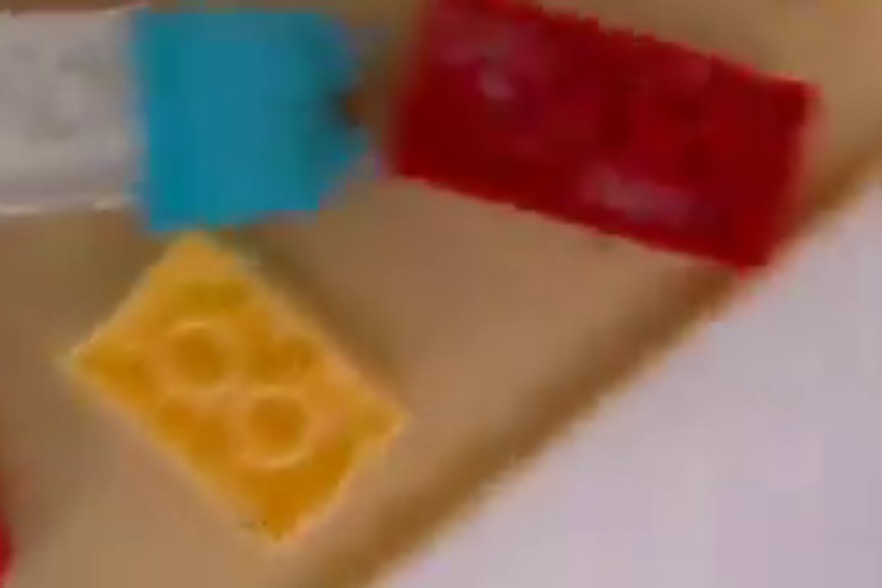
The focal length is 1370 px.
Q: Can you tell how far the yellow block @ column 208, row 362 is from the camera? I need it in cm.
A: about 22.8 centimetres
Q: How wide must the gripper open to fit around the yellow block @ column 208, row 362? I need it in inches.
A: about 1.3 inches
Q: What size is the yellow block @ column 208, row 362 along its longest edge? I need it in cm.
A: about 4.7 centimetres
